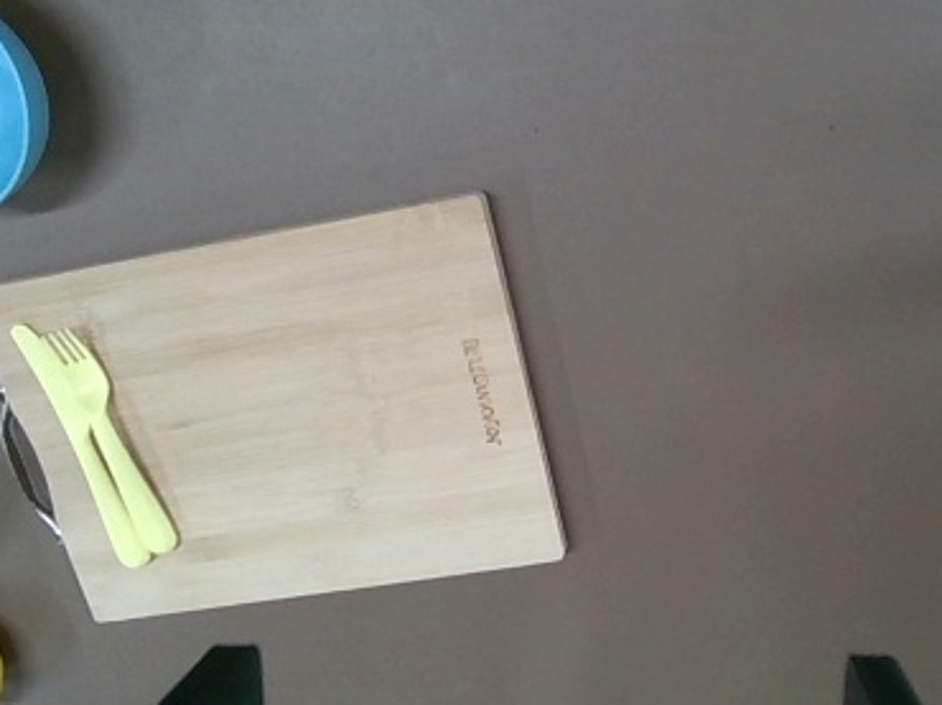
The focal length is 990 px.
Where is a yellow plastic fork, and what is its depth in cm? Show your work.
Position in the image: (90, 383)
Opposite edges: (63, 329), (167, 550)
Apparent span = √((167 − 63)² + (550 − 329)²) = 244 px
True span ≈ 15.5 cm
Depth = focal length × true span / apparent span = 990 × 15.5 / 244 = 62.9 cm
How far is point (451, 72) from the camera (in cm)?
55.9
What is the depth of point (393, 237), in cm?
57.5
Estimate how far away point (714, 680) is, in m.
0.668
